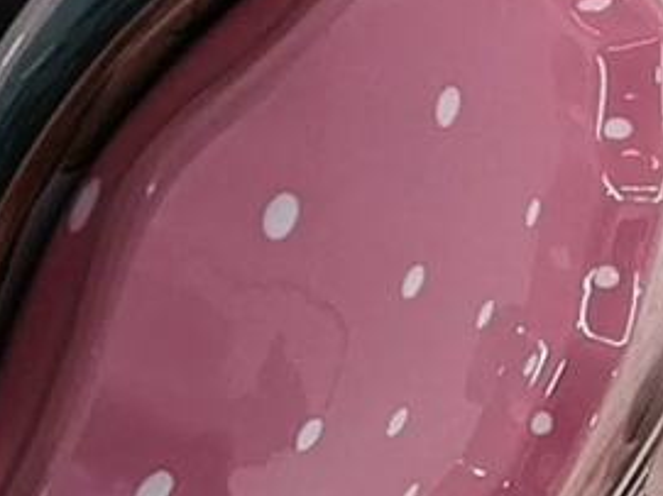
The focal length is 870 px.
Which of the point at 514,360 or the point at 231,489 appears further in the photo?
the point at 514,360

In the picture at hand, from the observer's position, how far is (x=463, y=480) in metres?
0.21

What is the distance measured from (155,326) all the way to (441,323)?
77mm

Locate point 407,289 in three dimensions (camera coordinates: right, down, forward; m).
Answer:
(0.014, 0.007, 0.154)

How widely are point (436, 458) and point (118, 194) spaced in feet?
0.42

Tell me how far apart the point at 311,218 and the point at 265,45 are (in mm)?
38

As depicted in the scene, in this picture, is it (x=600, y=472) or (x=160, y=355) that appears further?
(x=600, y=472)

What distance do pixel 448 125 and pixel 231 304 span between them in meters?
0.05

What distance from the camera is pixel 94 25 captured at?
96mm

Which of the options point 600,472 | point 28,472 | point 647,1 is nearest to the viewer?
point 28,472

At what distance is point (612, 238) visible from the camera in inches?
8.56

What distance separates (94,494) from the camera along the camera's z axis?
109 millimetres

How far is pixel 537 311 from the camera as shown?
0.21 metres

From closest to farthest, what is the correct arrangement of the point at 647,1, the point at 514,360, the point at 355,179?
the point at 355,179
the point at 647,1
the point at 514,360

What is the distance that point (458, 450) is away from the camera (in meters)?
0.20

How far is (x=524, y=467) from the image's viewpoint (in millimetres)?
235

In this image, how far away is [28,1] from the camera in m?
0.10

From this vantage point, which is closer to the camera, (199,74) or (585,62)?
(199,74)

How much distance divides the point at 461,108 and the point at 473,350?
60mm

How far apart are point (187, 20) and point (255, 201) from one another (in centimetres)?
2.7

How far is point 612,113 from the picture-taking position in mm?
193

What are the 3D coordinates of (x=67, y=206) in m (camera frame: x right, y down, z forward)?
(-0.028, -0.005, 0.088)

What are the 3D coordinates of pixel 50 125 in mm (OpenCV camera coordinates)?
(-31, -14, 92)
